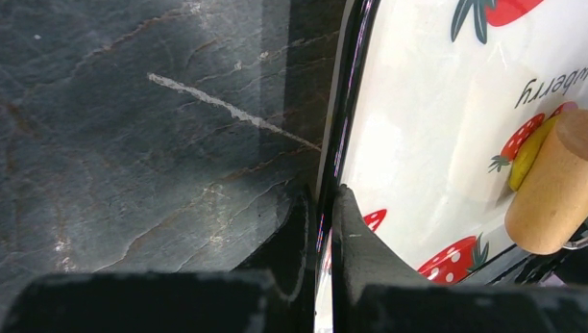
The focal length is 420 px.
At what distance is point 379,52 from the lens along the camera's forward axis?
12.1 cm

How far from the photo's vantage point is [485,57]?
15.4 cm

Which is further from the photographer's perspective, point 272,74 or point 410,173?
point 410,173

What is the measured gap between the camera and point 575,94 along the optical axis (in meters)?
0.229

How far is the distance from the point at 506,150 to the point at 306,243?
17.5cm

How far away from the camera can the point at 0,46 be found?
0.077 meters

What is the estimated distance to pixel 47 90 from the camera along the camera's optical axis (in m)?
0.086

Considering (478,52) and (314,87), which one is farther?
(478,52)

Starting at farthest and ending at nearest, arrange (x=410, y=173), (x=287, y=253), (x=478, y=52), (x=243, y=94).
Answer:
1. (x=410, y=173)
2. (x=478, y=52)
3. (x=243, y=94)
4. (x=287, y=253)

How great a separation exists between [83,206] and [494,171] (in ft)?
0.692

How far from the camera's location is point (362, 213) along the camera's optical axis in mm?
178

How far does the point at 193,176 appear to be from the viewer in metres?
0.121

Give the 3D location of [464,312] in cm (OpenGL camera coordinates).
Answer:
(1.3, -1.1, -3.2)

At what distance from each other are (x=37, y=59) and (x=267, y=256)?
58 millimetres

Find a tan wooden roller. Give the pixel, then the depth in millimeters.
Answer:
(566, 182), 211 millimeters

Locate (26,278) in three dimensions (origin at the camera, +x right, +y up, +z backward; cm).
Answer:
(-6.8, -2.8, -11.4)

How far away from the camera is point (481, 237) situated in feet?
0.982

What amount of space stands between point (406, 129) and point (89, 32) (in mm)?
111
